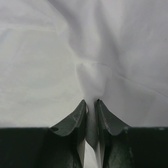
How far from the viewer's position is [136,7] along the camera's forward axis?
0.511ft

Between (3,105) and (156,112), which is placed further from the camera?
(3,105)

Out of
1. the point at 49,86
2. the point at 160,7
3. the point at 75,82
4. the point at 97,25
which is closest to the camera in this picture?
the point at 160,7

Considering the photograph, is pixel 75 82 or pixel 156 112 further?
pixel 75 82

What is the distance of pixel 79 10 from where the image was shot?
7.31 inches

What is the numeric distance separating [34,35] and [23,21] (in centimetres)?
3.1

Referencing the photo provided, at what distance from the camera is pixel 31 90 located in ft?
0.794

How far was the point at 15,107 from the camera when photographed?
0.869 feet

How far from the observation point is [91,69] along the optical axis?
17.4 cm

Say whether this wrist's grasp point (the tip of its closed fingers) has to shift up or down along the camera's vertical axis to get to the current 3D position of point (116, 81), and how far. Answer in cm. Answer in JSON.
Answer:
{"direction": "up", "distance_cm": 2.4}

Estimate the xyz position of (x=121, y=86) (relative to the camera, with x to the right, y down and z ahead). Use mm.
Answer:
(47, 4, 171)

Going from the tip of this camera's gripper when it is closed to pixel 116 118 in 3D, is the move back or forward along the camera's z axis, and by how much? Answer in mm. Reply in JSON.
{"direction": "back", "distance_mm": 57}

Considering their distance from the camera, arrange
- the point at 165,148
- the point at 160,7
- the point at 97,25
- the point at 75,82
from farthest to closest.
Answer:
the point at 75,82 > the point at 97,25 > the point at 160,7 > the point at 165,148

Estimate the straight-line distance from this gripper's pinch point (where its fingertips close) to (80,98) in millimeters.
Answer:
57

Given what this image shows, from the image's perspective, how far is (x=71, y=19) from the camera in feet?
0.626

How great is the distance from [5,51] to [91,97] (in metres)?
0.194

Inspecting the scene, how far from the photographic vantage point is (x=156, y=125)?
0.540ft

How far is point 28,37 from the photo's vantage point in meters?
0.229

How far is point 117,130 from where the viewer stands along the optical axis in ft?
0.231

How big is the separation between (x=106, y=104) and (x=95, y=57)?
0.207 feet

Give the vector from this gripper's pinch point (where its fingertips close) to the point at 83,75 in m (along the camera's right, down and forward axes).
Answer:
(-0.009, -0.032, 0.028)

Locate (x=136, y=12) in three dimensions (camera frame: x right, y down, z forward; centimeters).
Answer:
(6.3, -8.5, 15.6)

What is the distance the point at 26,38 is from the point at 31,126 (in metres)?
0.153

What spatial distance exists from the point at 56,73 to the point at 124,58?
0.342ft

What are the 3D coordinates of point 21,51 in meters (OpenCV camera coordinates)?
(-0.105, -0.055, 0.239)

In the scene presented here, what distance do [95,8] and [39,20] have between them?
0.093 metres

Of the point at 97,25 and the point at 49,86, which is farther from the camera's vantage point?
the point at 49,86
